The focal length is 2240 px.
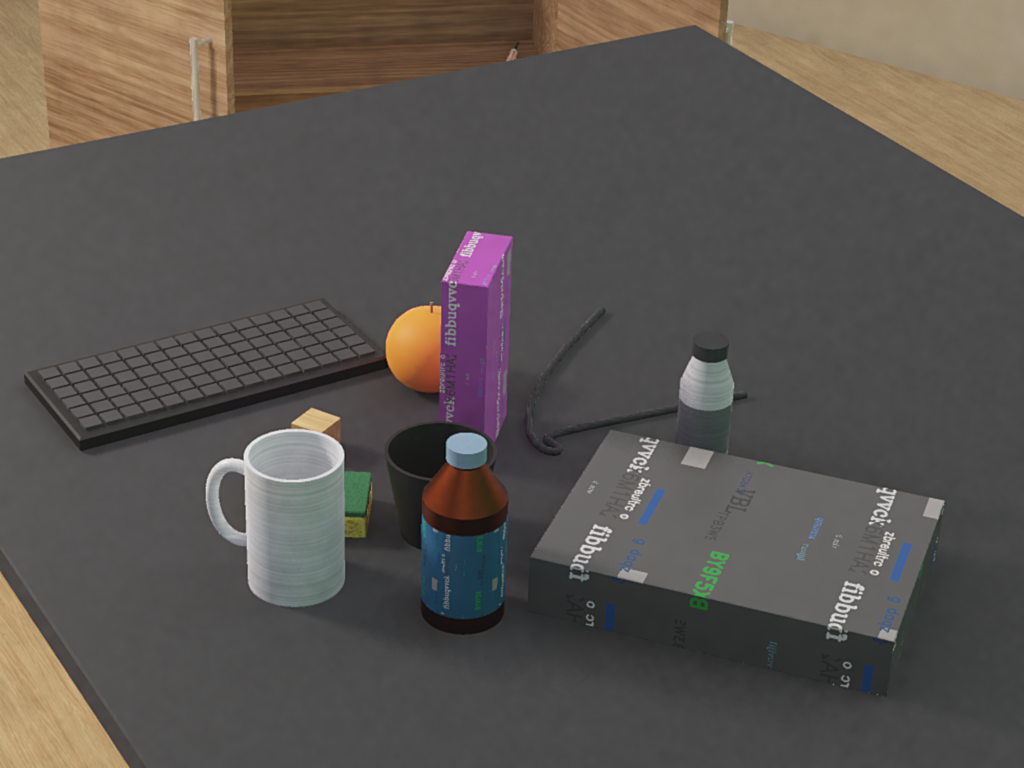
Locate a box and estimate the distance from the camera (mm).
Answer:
(476, 333), 1841 mm

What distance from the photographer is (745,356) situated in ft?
6.867

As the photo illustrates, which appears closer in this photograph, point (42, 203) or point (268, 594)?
point (268, 594)

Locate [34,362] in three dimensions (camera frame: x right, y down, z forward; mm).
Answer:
(-436, -20, 2041)

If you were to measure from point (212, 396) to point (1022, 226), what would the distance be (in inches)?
35.63

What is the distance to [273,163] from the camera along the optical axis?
7.969 feet

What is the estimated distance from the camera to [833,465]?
193.2 centimetres

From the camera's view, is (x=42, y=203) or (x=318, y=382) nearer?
(x=318, y=382)

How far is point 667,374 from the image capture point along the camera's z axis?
2059 mm

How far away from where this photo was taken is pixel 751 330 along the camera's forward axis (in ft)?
7.011

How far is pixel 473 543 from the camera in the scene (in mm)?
1663

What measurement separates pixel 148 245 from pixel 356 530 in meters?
0.567

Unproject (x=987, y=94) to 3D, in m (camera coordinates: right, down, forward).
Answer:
(1.041, -0.634, 4.895)

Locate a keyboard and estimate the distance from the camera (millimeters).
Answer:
(203, 373), 2002 millimeters

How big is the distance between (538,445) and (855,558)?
333 millimetres

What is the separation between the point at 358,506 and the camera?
5.921ft

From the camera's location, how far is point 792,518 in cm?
176.3

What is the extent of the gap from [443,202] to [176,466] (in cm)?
57.1

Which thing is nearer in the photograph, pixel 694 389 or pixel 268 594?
pixel 268 594
